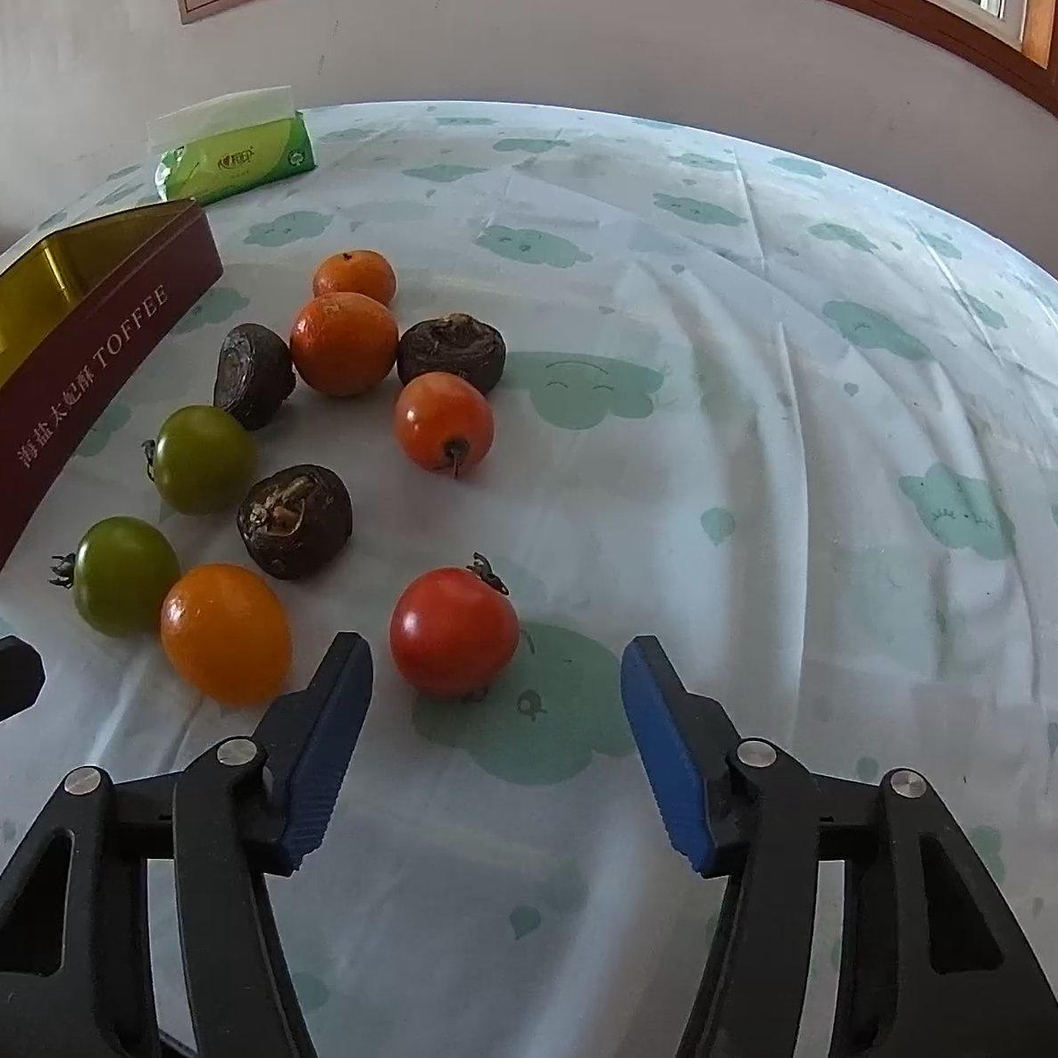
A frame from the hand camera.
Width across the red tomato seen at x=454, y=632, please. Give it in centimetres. 3.1 centimetres
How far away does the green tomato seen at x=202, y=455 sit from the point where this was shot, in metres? 0.155 metres
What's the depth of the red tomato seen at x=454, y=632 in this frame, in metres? 0.122 metres
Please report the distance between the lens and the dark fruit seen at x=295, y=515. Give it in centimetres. 15.0 centimetres
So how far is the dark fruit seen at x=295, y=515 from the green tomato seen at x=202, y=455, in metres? 0.040 metres
